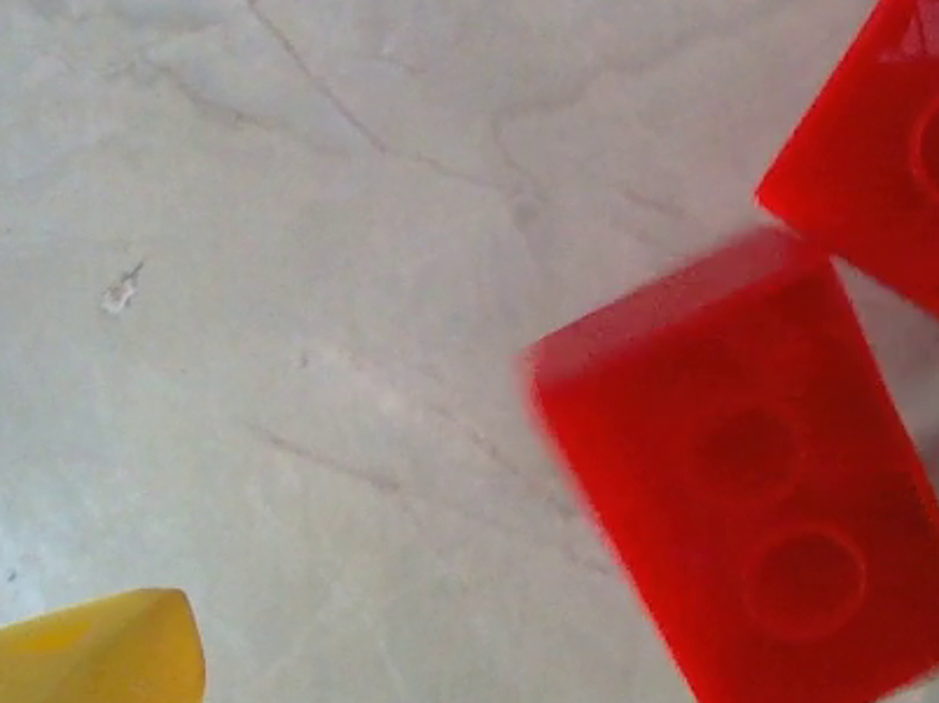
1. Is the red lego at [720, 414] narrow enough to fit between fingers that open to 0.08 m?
yes
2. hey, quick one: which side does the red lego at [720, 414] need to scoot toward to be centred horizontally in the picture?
left
